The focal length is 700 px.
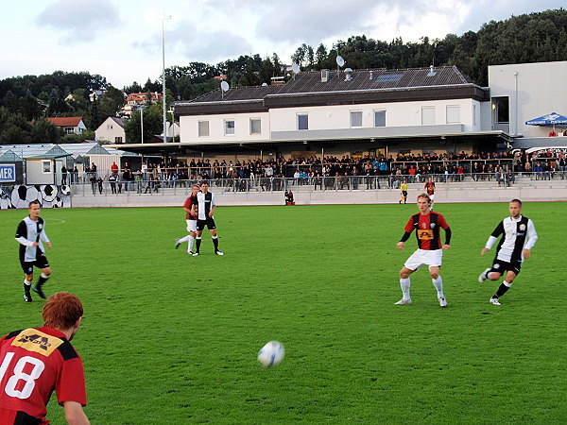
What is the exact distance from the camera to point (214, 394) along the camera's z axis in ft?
24.1

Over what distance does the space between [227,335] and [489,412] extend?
14.2 feet

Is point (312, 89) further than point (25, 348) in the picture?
Yes

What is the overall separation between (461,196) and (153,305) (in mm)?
35347

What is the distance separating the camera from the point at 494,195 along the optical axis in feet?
145

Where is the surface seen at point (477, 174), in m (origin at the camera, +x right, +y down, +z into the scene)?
(12.47, -2.46, 45.06)

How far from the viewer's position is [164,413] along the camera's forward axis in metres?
6.80

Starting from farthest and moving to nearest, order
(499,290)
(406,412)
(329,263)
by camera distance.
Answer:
1. (329,263)
2. (499,290)
3. (406,412)

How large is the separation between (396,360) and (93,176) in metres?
46.6

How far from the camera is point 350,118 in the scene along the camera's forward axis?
60.0 meters

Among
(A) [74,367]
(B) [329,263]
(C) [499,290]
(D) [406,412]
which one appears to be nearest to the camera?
(A) [74,367]

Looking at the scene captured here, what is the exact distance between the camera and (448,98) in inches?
2251

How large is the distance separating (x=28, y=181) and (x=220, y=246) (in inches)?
1388

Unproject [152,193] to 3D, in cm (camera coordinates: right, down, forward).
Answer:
(-938, -139, 5028)

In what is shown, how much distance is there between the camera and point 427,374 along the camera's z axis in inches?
310

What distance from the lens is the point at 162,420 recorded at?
21.6 ft

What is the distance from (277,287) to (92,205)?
3959cm

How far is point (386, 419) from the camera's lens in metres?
6.48

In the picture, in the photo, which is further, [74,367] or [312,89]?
[312,89]

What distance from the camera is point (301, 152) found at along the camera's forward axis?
5950cm

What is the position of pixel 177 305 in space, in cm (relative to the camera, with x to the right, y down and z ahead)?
(-188, 165, 1244)

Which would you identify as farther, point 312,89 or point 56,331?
point 312,89

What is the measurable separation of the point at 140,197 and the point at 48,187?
6.56m
